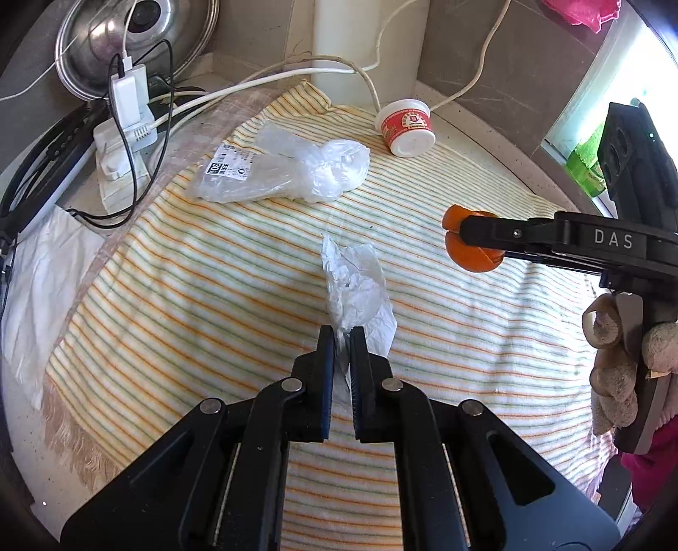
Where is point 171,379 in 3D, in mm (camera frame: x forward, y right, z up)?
(124, -102, -67)

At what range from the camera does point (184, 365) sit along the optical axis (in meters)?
0.130

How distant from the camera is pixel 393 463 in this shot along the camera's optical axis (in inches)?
5.01

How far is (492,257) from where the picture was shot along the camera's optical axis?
149 mm

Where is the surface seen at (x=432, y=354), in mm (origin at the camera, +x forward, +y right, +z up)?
(173, 66, -62)

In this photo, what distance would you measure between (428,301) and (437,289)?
16 mm

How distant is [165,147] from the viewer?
0.183m

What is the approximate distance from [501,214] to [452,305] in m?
0.182

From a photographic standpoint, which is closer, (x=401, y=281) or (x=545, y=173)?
(x=401, y=281)

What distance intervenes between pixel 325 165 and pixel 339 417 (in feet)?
0.590

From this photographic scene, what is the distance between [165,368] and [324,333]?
10.8cm

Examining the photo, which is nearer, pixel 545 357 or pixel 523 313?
pixel 545 357

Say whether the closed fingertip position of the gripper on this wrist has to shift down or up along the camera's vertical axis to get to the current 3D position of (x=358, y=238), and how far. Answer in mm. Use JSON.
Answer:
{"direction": "up", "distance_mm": 59}

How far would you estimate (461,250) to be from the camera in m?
0.157

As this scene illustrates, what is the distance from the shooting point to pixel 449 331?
18.6 centimetres

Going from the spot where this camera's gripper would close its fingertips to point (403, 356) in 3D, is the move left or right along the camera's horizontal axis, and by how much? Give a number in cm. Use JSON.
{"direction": "right", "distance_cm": 4.3}

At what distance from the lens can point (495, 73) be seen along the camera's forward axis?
1.020ft

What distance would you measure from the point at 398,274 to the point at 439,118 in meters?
0.419

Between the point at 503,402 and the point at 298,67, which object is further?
the point at 298,67

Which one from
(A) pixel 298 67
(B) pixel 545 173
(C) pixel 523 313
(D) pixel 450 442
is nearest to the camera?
(D) pixel 450 442

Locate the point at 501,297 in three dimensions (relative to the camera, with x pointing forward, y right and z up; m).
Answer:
(0.215, 0.154, -0.028)

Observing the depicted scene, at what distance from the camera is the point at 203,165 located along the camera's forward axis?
7.82 inches

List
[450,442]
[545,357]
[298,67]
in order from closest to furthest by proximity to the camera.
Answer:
[450,442], [545,357], [298,67]

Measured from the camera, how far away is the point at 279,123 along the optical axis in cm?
27.5

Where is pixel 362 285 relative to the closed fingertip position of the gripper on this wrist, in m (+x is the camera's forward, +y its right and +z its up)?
(0.003, 0.012, 0.026)

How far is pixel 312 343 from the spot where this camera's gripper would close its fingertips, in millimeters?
36

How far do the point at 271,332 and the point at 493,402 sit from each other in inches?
6.66
